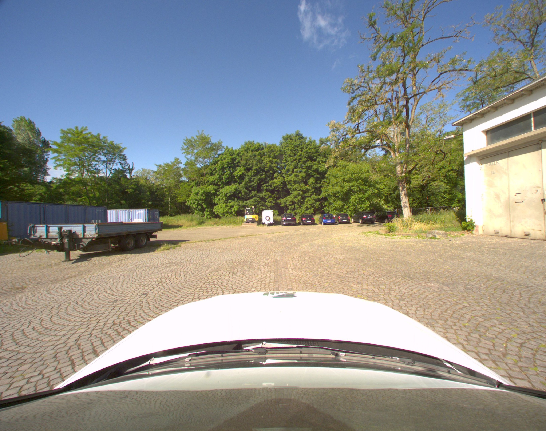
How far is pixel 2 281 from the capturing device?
5.43 meters

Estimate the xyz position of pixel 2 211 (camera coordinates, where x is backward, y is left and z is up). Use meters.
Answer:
(-11.48, 15.40, 0.14)

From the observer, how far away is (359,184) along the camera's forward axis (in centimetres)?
3307

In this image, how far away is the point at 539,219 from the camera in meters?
7.51

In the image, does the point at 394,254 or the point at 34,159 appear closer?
the point at 394,254

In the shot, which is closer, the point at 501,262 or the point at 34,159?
the point at 501,262

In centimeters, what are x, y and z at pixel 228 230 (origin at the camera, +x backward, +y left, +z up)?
(-2229, 524, -174)

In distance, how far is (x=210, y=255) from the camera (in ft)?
26.0

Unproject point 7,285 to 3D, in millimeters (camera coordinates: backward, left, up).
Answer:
(-5057, 6662, -1747)

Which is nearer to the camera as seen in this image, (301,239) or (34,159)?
(301,239)

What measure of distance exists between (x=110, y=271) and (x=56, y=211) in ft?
43.2

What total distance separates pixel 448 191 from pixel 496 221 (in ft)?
73.6

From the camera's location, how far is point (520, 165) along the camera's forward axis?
805 cm

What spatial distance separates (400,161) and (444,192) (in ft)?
68.8

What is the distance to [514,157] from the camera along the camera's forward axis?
8.24 meters

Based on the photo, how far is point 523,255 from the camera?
555 cm

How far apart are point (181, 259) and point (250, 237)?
290 inches

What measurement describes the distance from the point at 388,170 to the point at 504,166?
5859mm

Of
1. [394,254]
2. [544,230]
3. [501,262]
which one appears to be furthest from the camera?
[544,230]

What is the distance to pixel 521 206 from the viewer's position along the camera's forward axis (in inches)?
317

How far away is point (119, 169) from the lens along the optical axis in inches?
1482

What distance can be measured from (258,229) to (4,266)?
1670 cm

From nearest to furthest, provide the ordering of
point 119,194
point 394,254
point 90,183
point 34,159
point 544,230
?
point 394,254 → point 544,230 → point 34,159 → point 90,183 → point 119,194
